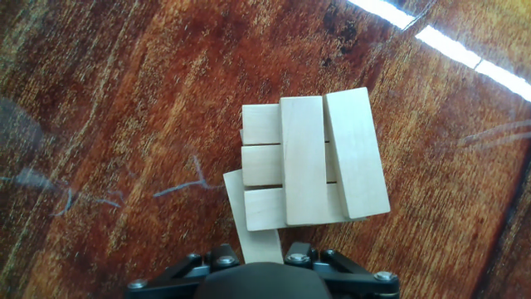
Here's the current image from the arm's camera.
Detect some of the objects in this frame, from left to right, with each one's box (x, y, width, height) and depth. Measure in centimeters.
- light wooden block: [223, 170, 61, 93]; 24.8 cm
- light wooden block: [241, 143, 95, 44]; 23.3 cm
- light wooden block: [242, 104, 39, 41]; 23.4 cm
- light wooden block: [245, 184, 119, 47]; 23.2 cm
- light wooden block: [280, 96, 48, 129]; 22.1 cm
- light wooden block: [324, 88, 66, 130]; 22.1 cm

